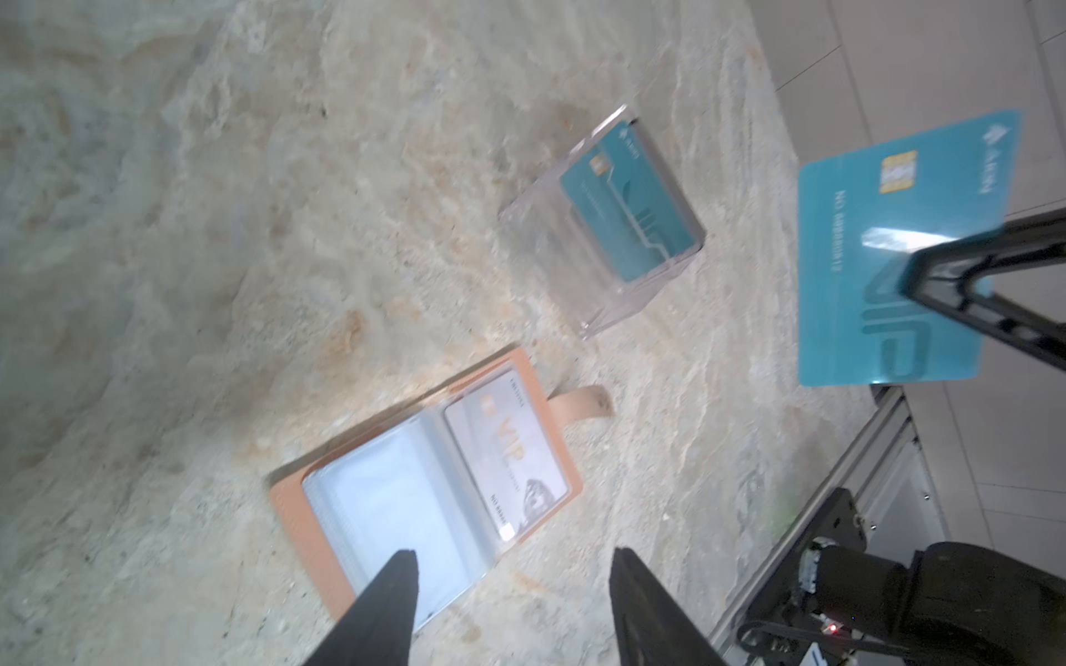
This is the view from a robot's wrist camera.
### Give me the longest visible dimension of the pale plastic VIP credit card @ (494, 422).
About 3.4 inches

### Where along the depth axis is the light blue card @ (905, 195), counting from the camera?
About 5.7 inches

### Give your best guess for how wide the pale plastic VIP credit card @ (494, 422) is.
About 2.1 inches

